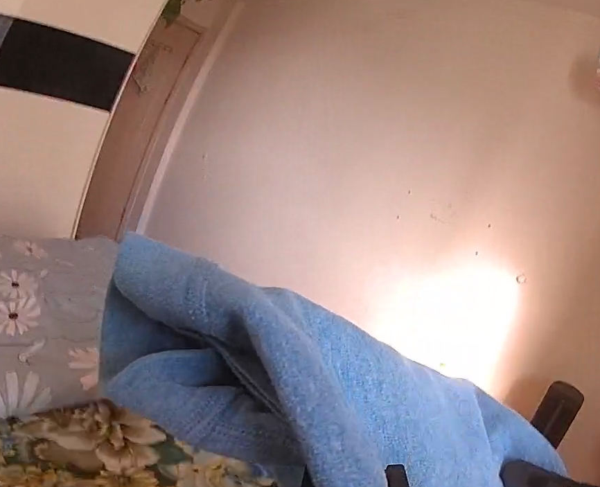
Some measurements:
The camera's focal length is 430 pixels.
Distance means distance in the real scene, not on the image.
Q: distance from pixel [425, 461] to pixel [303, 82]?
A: 9.2 ft
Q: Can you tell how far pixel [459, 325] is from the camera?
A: 5.8 ft
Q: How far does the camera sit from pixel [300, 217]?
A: 8.2 ft
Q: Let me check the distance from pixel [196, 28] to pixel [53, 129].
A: 7.4 ft
